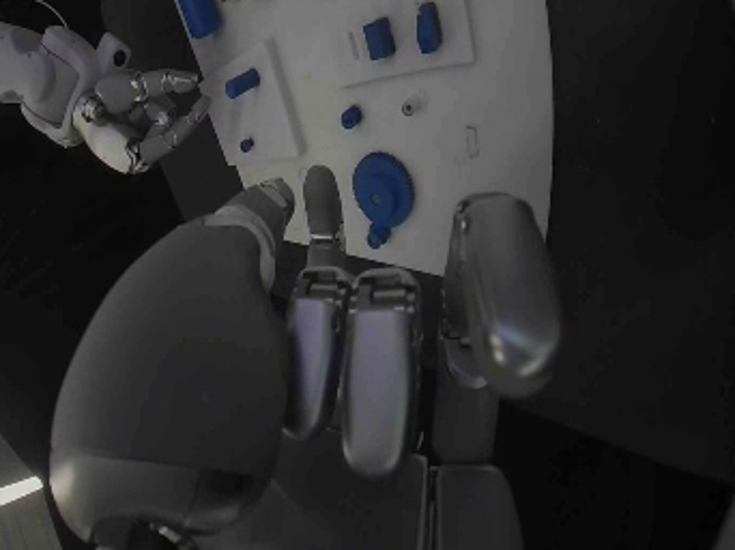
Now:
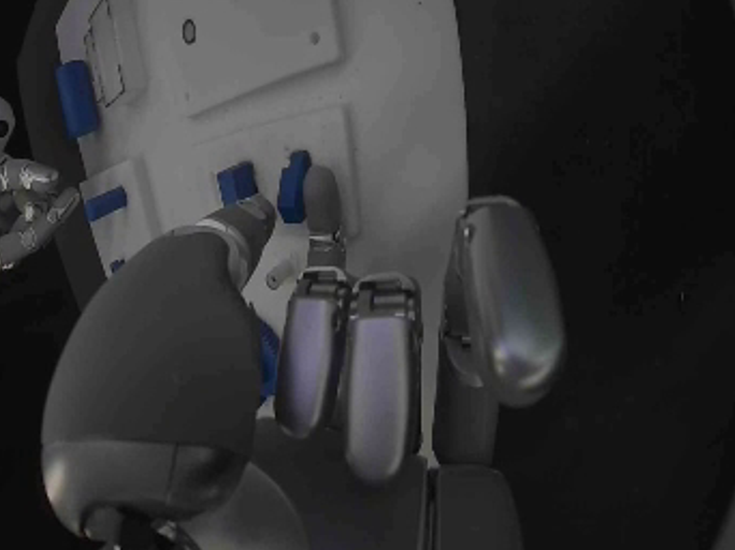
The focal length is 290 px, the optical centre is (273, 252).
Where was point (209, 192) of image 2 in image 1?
[347, 49]
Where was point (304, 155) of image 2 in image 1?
[431, 5]
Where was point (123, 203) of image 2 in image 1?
[256, 82]
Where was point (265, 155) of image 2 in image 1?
[398, 10]
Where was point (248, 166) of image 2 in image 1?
[384, 21]
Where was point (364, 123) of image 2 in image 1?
out of view
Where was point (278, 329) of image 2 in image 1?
[408, 161]
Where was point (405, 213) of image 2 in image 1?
[507, 44]
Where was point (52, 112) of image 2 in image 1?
[156, 34]
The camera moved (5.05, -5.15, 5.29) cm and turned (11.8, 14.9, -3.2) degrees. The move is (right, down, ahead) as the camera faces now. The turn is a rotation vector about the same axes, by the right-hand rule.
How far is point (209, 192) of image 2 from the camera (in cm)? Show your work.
In image 1: (347, 49)
Lens distortion: too large to triangulate
Estimated depth ≈ 18.8 cm
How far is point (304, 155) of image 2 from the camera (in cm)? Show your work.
In image 1: (431, 5)
Lens distortion: too large to triangulate
Estimated depth ≈ 13.7 cm
